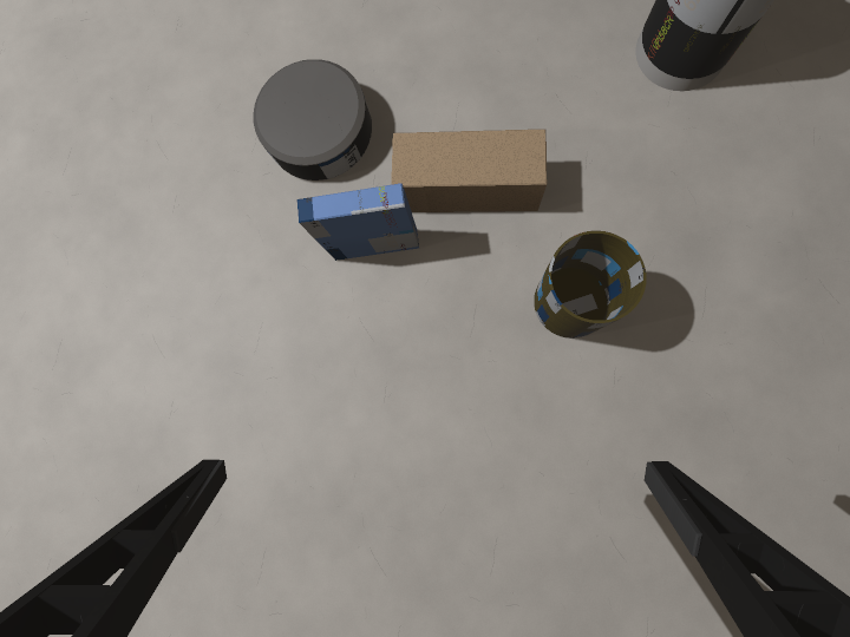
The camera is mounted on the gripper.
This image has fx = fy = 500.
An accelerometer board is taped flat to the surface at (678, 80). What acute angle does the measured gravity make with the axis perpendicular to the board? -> 89 deg
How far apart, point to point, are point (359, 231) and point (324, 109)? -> 0.11 m
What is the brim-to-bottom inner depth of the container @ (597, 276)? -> 0.08 m
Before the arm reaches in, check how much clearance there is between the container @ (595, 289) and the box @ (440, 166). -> 0.05 m
